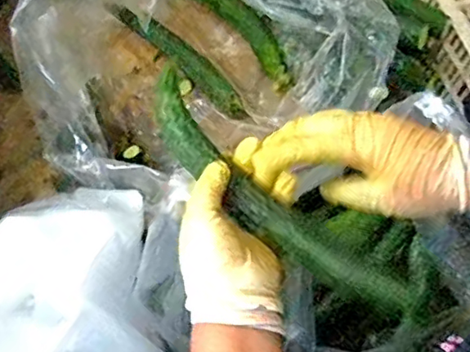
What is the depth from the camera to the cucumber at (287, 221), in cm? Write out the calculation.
Opposite edges: (156, 82), (402, 311)
Physical size parallel to the image plane ≈ 26.8 cm
Size in pixels = √((402 - 156)² + (311 - 82)²) = 336 px
Focal length ≈ 560 px
Depth = focal length × physical size / size in pixels = 560 × 26.8 / 336 = 44.7 cm
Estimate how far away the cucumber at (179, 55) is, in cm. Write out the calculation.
Opposite edges: (123, 6), (246, 116)
Physical size parallel to the image plane ≈ 24.0 cm
Size in pixels = √((246 - 123)² + (116 - 6)²) = 165 px
Depth = focal length × physical size / size in pixels = 560 × 24.0 / 165 = 81.5 cm
